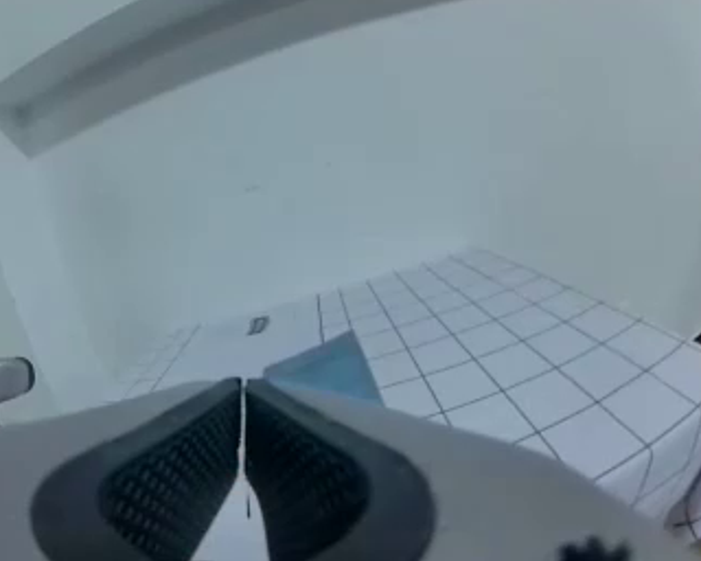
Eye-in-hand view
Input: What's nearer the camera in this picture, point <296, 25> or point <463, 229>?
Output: point <296, 25>
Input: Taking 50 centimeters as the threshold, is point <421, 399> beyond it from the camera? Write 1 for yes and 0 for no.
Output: 0
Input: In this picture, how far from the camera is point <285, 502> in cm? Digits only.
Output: 9.0
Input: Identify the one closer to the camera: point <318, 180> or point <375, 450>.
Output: point <375, 450>
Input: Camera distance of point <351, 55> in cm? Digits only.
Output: 63.6
